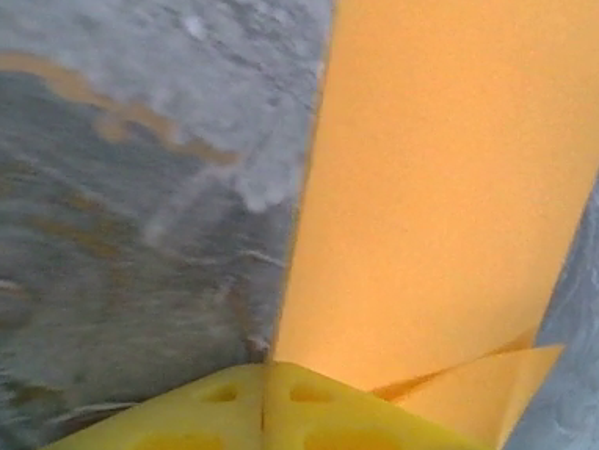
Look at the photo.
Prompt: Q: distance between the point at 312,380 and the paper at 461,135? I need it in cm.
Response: 5.1

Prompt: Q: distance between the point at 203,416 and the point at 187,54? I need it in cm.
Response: 4.2

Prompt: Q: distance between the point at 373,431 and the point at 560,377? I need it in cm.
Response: 16.5

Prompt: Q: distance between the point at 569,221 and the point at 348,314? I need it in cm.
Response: 8.9

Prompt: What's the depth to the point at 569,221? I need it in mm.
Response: 167

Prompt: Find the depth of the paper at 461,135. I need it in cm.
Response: 10.9

